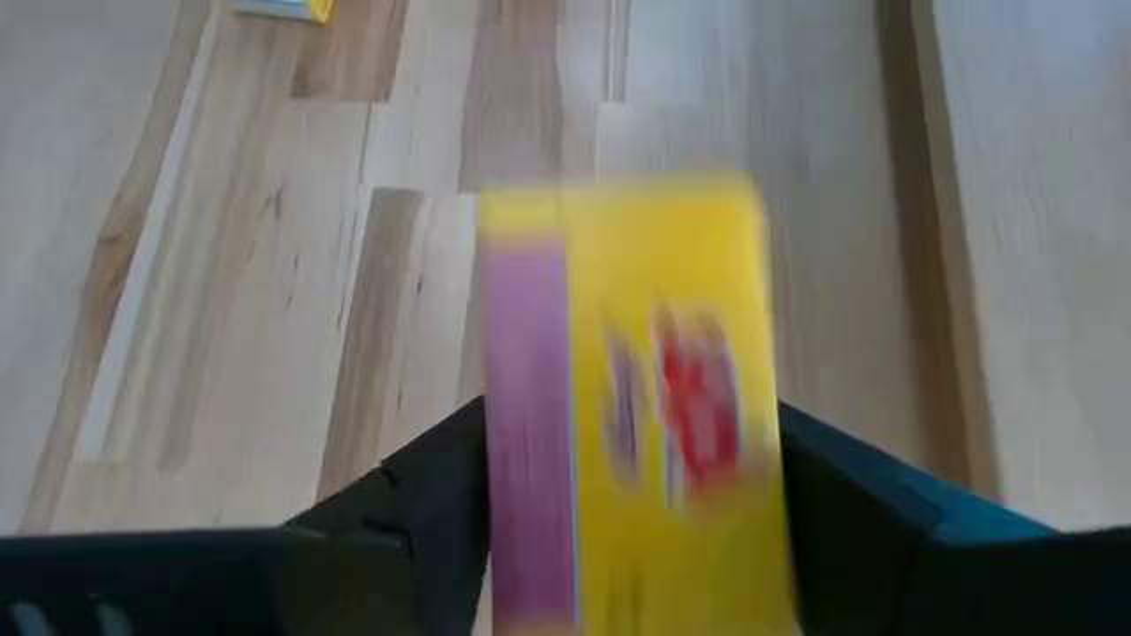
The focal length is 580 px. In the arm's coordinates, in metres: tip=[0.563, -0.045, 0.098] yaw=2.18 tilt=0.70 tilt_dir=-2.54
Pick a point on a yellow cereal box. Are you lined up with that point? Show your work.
Yellow cereal box: pixel (628, 389)
Spot straight below the gripper: (630, 415)
Error right in the image ≈ -0.003 m
Error up in the image ≈ -0.002 m
Image right, in the arm's axes = (cos(yaw), sin(yaw)) = (cos(2.18), sin(2.18)) = (-0.572, 0.820)
Image up, in the arm's axes = (-sin(yaw), cos(yaw)) = (-0.820, -0.572)
Move = error right × image right + error up × image up = -0.003 × (-0.572, 0.820) + (-0.002) × (-0.820, -0.572) = (0.003, -0.001) m
Goal = tip + move = (0.563, -0.045) + (0.003, -0.001) = (0.566, -0.046) m
Length of the move = √(0.003² + (-0.001)²) = 0.003 m
Lined up (within 0.02 m)? 0.003 < 0.02, so yes
